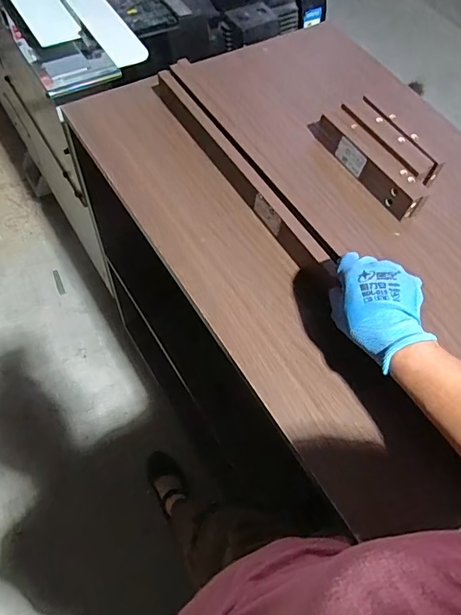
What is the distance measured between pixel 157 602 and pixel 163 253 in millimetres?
1044

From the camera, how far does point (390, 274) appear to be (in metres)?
0.489

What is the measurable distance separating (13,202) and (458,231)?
1.684m

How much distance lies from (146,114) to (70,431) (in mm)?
1006

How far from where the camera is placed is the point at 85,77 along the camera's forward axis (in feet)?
2.843

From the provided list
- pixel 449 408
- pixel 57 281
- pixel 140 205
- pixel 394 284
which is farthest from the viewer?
pixel 57 281

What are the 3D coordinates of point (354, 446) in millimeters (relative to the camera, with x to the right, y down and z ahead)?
(144, 162, 526)

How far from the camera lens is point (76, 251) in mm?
1709

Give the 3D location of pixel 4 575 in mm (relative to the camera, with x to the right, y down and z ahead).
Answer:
(-610, 723, 1216)

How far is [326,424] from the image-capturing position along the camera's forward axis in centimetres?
53.9

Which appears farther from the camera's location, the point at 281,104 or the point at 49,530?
the point at 49,530

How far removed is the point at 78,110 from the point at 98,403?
94.9cm

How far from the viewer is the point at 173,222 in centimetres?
66.9

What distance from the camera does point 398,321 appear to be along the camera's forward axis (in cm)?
48.1

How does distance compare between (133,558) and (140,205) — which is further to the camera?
(133,558)

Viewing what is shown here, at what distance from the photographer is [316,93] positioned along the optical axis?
83.5 cm

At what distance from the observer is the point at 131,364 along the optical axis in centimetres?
150.5

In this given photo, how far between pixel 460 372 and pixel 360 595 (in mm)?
255

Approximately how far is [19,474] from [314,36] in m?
1.373

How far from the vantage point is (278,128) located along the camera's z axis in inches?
31.13

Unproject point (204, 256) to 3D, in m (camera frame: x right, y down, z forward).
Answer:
(-0.037, -0.073, 0.645)

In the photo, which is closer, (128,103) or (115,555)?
(128,103)

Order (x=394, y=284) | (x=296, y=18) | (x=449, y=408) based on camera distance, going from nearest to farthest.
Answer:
(x=449, y=408), (x=394, y=284), (x=296, y=18)
